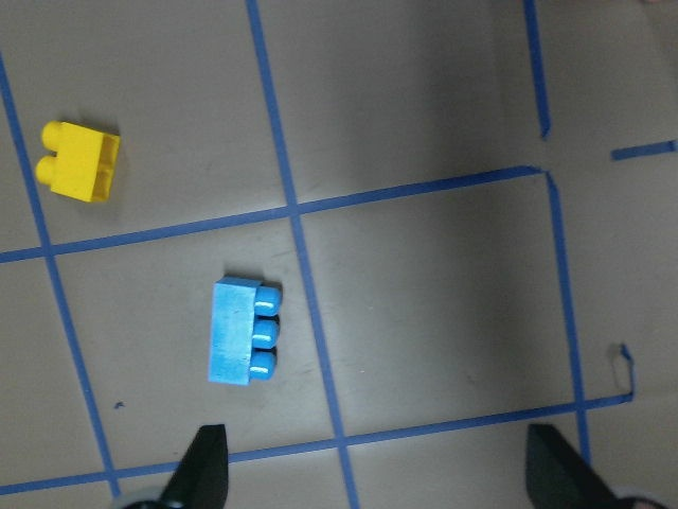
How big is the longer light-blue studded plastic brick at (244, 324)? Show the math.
Actual span ≈ 9.5 cm
Edges: (240, 384), (248, 279)
Span in pixels = sqrt((248 - 240)^2 + (384 - 279)^2) = 105 px
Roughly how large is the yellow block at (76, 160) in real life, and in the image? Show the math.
Actual span ≈ 6.0 cm
Edges: (68, 195), (84, 128)
Span in pixels = sqrt((84 - 68)^2 + (195 - 128)^2) = 69 px
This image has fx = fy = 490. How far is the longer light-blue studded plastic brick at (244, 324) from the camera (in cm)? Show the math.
Distance = focal length * actual span / span in pixels = 490 * 9.5 / 105 = 44.3 cm
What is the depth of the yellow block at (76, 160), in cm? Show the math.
Distance = focal length * actual span / span in pixels = 490 * 6.0 / 69 = 42.6 cm
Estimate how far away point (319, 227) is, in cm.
45.5
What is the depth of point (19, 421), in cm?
48.9
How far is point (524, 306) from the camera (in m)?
0.464
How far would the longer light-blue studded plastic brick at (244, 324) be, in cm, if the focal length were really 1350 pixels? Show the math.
Distance = focal length * actual span / span in pixels = 1350 * 9.5 / 105 = 122.1 cm
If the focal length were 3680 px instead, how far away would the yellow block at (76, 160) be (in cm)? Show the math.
Distance = focal length * actual span / span in pixels = 3680 * 6.0 / 69 = 320.0 cm
